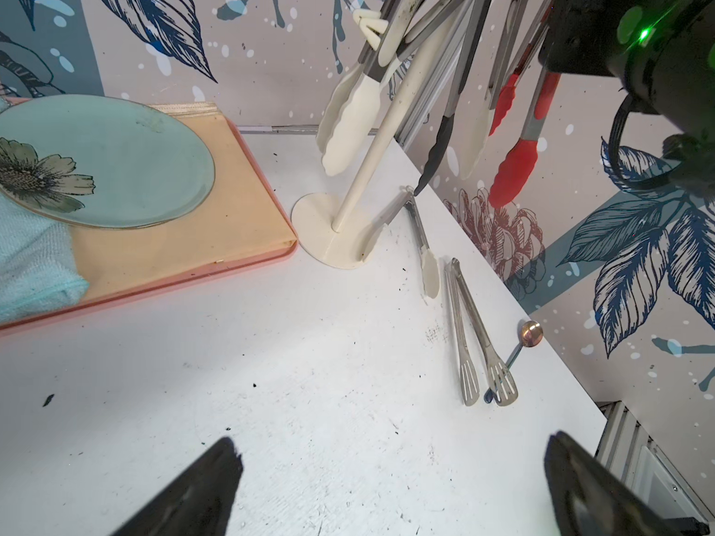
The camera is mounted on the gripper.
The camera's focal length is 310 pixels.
What is the depth gap between the gripper fingertips and the blue cloth at 16,238, along the approach direction only?
Still 7.8 inches.
Looking at the image, is the blue cloth at 16,238 situated on the gripper's left or right?
I'm going with left.
